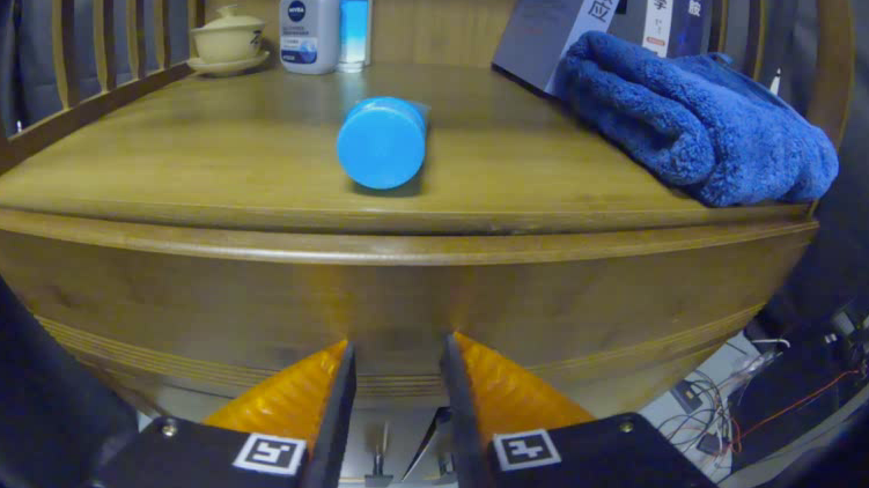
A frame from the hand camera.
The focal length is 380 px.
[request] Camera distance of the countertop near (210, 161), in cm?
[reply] about 15.3 centimetres
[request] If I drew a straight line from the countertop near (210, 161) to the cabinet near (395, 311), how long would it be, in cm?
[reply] about 10.9 centimetres
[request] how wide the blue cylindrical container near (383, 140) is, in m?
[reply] about 0.030 metres
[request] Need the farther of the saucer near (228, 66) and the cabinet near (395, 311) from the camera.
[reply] the saucer
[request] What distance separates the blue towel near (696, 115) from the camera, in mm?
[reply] about 134 millimetres
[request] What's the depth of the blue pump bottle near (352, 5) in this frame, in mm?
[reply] about 326 millimetres
